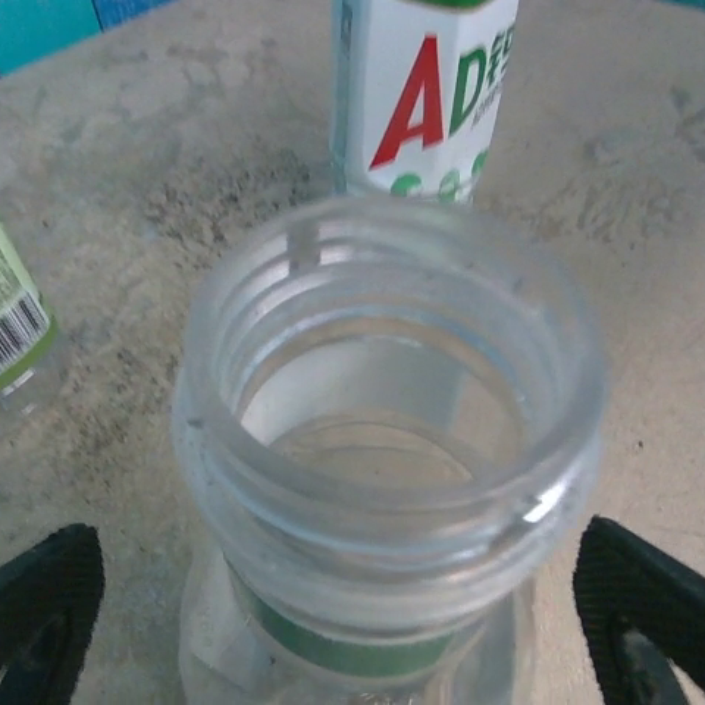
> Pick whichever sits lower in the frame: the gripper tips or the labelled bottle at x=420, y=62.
The gripper tips are lower in the frame.
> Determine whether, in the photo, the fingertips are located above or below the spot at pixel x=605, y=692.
In the photo, the fingertips are above the spot at pixel x=605, y=692.
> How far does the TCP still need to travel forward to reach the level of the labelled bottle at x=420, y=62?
About 13.7 centimeters along the axis.
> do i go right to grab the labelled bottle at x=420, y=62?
yes
